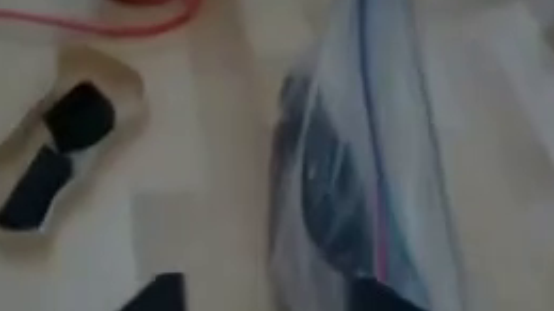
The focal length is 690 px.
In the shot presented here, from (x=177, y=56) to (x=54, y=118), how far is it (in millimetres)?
103

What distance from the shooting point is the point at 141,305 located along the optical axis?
0.295 feet

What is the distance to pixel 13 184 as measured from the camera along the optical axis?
35.6 centimetres

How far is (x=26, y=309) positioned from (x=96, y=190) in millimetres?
79

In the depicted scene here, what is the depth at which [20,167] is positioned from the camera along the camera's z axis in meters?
0.363

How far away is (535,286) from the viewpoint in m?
0.382

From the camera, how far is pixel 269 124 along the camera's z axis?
0.425 m

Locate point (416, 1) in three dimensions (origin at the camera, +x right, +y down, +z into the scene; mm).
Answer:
(100, -112, 529)

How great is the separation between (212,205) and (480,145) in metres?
0.175

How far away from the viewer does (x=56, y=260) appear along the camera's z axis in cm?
33.9

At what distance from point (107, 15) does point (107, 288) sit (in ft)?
0.684

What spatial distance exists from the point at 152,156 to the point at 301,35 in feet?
0.491

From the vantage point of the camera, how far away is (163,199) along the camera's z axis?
37.6cm

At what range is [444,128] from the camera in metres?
0.448

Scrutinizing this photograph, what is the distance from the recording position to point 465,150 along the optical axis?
0.438 meters

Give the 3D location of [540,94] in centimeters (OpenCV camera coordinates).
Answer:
(17.2, -3.9, 48.4)

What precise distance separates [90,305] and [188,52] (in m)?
0.192

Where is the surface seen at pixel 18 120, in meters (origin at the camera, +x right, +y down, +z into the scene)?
(-0.153, -0.021, 0.394)
